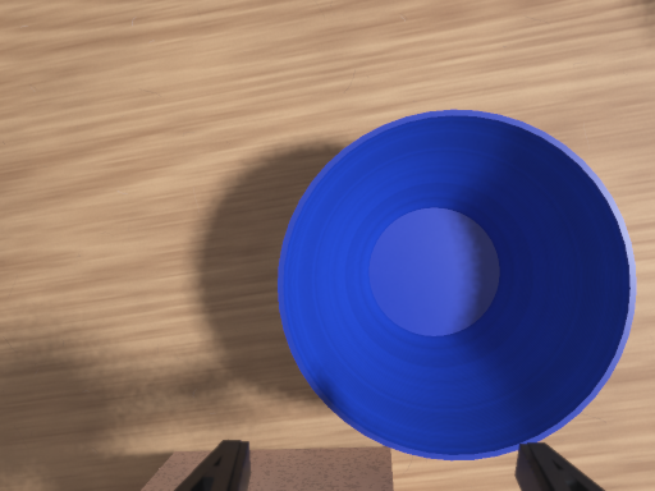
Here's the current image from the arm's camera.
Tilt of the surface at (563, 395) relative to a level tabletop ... 70°
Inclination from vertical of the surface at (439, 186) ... 31°
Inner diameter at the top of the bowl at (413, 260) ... 0.101 m
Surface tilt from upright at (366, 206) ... 30°
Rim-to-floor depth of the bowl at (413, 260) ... 0.049 m
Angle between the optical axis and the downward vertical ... 6°
